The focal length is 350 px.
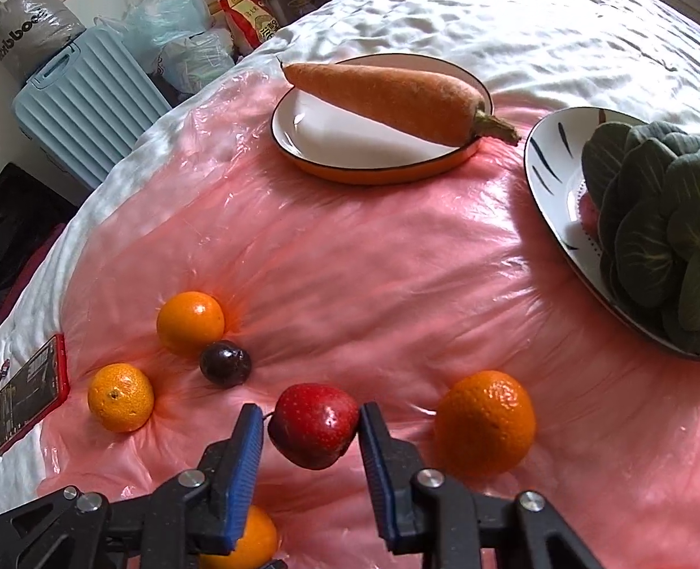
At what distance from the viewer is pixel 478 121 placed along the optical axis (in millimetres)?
191

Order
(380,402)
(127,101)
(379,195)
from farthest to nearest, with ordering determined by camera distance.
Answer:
(127,101) → (379,195) → (380,402)

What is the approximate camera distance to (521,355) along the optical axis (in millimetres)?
144

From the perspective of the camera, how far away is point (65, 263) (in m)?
0.27

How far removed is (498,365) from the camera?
145 mm

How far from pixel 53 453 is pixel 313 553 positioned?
221 mm

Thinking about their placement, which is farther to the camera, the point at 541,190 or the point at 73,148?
the point at 73,148

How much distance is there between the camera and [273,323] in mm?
184

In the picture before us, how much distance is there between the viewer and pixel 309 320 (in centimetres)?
17.8

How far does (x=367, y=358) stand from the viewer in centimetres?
16.0

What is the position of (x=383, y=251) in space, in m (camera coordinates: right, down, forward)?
(0.018, -0.018, 0.184)

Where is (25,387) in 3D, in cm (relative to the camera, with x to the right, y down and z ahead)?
(-32.0, 9.3, 22.0)

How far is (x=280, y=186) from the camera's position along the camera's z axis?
9.15 inches

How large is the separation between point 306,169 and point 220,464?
19.7cm

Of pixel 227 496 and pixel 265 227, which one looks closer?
pixel 227 496

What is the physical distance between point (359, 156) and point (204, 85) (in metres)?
1.23

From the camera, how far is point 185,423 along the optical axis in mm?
168

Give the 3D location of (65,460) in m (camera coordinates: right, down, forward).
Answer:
(-0.207, 0.125, 0.166)

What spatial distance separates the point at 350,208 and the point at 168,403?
0.530ft

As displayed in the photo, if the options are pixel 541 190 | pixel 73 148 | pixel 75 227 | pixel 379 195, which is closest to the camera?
pixel 541 190

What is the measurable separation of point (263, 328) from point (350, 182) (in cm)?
10.6

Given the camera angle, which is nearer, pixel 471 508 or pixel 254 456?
pixel 471 508

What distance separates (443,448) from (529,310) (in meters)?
0.08
